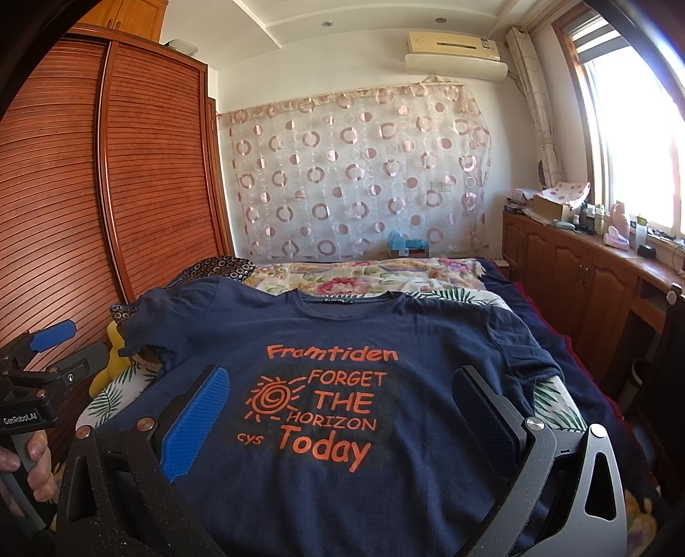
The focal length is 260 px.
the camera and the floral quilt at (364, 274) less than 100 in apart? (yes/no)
yes
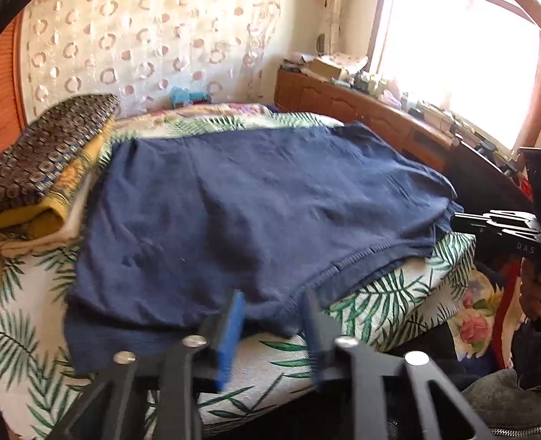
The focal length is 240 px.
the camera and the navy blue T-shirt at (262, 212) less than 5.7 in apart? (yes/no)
no
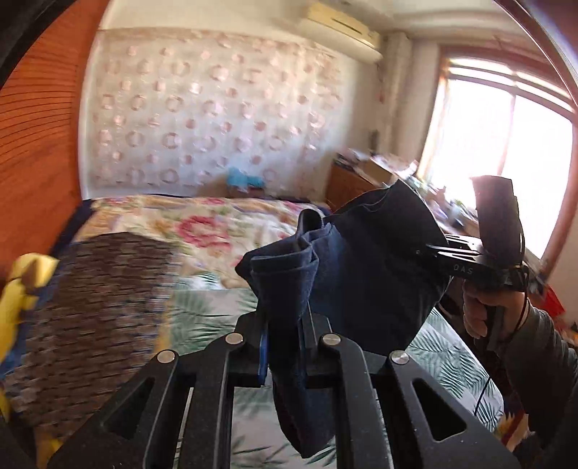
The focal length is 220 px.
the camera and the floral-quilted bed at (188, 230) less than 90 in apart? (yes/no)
yes
